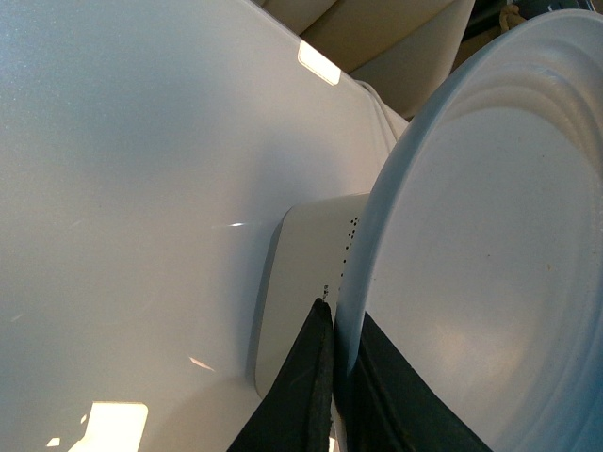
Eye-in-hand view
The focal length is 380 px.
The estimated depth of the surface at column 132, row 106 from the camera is 38.3cm.
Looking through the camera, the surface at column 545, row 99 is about 14.4cm away.
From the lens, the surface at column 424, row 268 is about 12.6cm away.
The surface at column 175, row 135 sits 41.0cm from the camera.
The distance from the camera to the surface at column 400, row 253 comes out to 11.9cm.
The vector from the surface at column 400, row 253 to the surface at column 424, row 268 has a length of 1.4cm.
